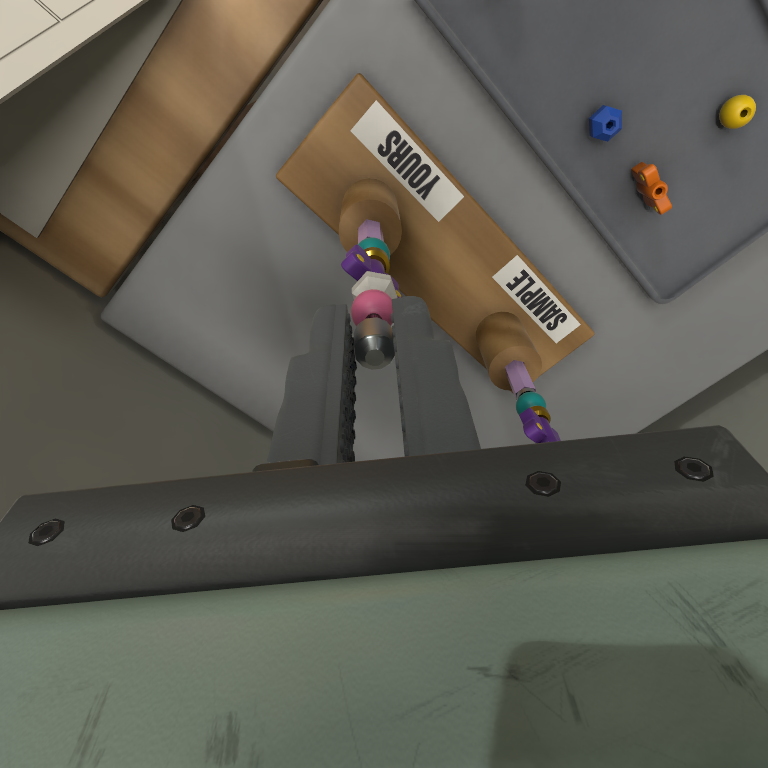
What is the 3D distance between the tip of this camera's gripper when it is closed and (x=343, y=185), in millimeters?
157

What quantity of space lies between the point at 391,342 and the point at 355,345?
0.011 m

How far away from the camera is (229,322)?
0.342 m

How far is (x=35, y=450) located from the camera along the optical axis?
0.258 metres

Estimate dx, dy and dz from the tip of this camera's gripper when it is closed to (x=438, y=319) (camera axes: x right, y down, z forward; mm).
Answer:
(40, -25, 174)

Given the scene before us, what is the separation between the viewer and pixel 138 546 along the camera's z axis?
0.227 ft

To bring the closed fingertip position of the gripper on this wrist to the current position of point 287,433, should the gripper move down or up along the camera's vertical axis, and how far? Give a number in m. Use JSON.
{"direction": "down", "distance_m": 0.028}

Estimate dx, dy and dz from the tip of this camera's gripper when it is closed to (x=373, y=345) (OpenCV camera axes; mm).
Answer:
(0, 6, -10)

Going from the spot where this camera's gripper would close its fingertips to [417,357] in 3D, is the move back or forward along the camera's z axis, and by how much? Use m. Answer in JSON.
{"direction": "back", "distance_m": 0.038}

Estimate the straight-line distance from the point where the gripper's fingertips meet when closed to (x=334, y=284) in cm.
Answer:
17.5

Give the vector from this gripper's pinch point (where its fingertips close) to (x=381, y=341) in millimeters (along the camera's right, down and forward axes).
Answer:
(3, 5, -9)

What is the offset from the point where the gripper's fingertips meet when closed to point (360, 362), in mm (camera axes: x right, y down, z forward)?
(-4, 11, -5)

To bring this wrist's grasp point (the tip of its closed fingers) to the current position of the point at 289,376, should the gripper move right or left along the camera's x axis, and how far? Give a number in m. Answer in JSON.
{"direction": "left", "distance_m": 0.020}

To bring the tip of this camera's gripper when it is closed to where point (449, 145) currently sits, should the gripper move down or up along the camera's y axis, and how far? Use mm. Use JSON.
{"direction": "up", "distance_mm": 116}

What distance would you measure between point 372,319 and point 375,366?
16 mm

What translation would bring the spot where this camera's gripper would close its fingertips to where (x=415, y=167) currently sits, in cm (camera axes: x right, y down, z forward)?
(2.1, -10.3, 12.0)

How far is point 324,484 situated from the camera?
0.075 meters

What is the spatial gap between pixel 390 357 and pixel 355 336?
0.044ft

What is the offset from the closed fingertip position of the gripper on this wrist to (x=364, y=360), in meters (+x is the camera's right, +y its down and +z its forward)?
(-0.002, 0.011, -0.008)

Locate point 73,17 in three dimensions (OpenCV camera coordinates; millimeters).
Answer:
(-121, -142, 198)
